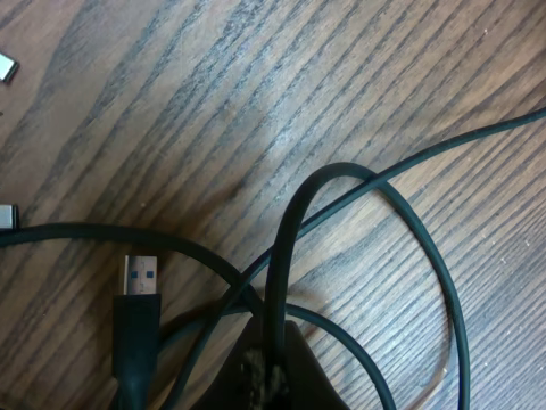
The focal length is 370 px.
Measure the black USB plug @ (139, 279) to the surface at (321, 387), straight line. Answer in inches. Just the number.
3.4

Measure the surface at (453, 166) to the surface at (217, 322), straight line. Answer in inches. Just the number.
4.2

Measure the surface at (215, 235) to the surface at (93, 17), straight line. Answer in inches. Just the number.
3.2

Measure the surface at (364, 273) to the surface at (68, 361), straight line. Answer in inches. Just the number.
4.5

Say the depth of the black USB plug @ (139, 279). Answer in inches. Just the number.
5.0

